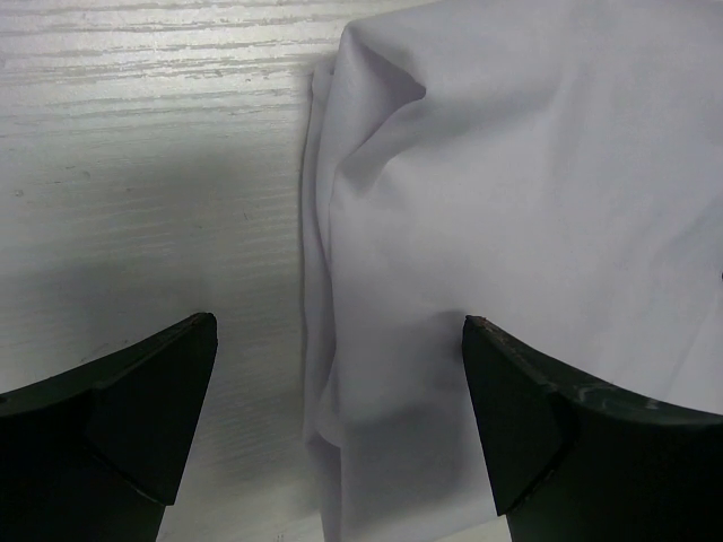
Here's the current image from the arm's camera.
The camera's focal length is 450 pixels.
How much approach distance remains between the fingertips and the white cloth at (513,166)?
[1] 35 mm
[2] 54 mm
2
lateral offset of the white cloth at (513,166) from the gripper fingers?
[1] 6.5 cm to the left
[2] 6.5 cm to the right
2
